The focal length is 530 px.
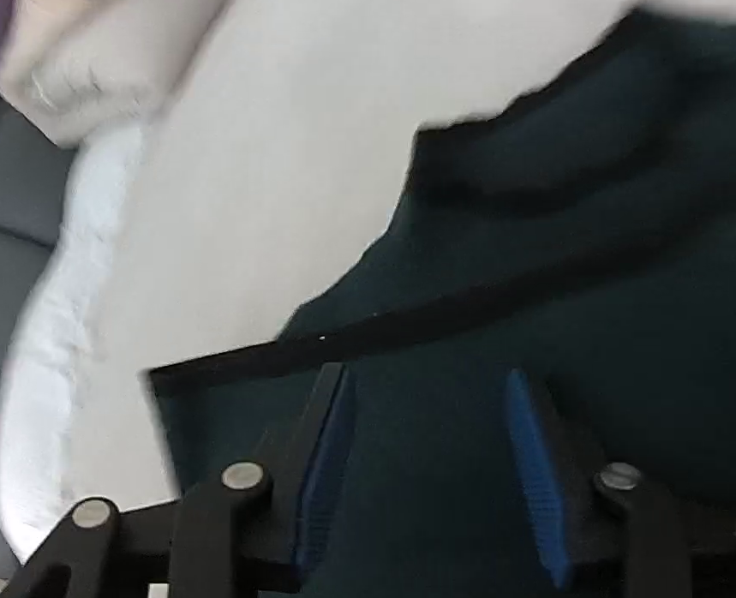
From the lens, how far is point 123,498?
0.44m

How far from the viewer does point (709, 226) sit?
105mm

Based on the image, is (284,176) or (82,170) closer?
(284,176)

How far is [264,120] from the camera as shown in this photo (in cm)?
41.0

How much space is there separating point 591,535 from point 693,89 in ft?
0.39

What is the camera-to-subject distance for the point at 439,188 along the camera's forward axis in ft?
0.59

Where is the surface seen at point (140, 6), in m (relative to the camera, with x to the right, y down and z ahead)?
(-0.429, -0.507, 0.786)

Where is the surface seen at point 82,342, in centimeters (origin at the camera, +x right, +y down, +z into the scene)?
(-50.6, 8.9, 83.8)

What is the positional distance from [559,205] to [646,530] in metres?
0.10

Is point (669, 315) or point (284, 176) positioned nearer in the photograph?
point (669, 315)

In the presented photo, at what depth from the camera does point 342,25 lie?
1.155 feet

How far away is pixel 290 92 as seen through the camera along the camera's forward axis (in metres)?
0.39

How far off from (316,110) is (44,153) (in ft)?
3.90

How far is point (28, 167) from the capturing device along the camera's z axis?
3.727 feet

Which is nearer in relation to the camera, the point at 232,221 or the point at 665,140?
the point at 665,140

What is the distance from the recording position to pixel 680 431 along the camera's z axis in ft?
0.32

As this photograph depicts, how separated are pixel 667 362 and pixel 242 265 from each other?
0.933 ft
